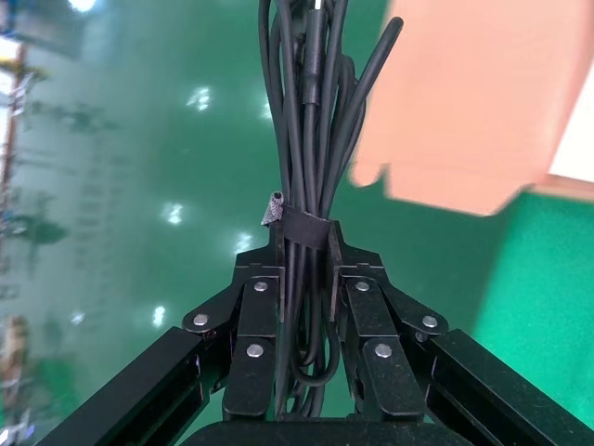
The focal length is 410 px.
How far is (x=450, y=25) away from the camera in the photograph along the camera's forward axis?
1.609ft

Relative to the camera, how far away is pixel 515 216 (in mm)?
464

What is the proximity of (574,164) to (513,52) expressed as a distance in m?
0.135

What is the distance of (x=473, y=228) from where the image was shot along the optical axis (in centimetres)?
49.7

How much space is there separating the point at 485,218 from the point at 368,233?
163mm

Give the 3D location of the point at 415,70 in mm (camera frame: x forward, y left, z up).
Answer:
(519, -150, 194)

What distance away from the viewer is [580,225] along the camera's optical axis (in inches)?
16.66

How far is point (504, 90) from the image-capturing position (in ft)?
1.455

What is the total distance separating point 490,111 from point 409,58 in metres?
0.135

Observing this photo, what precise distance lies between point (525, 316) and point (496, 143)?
0.194 meters

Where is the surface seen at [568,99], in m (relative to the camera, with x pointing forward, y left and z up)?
(0.427, -0.281, 0.127)

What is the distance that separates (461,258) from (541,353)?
13.1 cm

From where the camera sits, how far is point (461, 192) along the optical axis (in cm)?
46.7

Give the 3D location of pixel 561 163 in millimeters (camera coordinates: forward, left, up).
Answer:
(434, -280, 62)

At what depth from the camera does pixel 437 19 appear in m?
0.502

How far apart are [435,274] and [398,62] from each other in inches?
11.05

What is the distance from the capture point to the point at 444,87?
0.491m

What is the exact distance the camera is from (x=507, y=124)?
1.439ft
